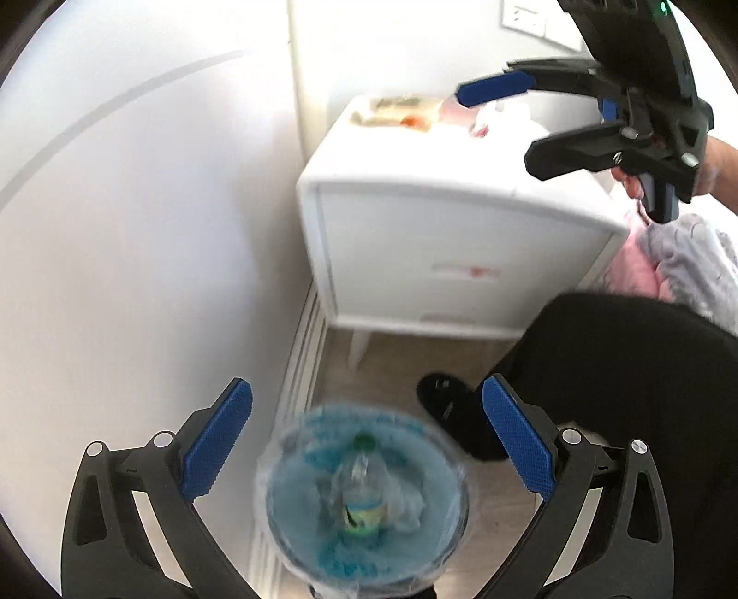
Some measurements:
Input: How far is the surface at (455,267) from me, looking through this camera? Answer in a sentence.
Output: The camera is separated from the surface at (455,267) by 322 millimetres.
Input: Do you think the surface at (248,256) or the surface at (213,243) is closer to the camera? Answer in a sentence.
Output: Weighing the surface at (248,256) against the surface at (213,243) for camera distance, the nearer is the surface at (213,243).
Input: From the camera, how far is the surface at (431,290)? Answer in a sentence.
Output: The camera sees the surface at (431,290) at a depth of 365 millimetres.
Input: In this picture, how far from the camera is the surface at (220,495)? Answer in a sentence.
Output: From where the picture was taken, the surface at (220,495) is about 289 millimetres away.
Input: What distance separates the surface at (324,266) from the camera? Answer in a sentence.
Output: The surface at (324,266) is at a depth of 342 millimetres.
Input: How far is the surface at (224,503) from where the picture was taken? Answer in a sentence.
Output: From the look of it, the surface at (224,503) is 295 millimetres from the camera.
